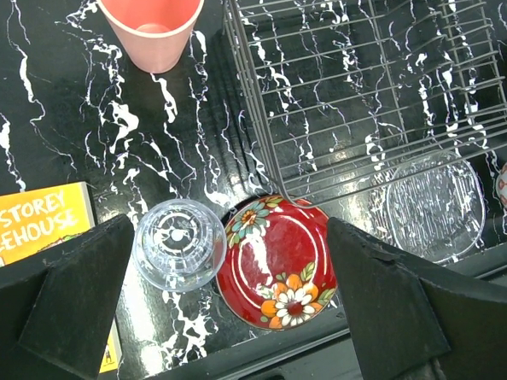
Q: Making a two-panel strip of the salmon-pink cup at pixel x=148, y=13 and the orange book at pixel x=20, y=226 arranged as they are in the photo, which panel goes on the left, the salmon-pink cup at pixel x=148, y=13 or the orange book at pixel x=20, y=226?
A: the orange book
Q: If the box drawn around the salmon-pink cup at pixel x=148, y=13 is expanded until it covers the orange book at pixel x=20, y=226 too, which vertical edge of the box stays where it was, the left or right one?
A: right
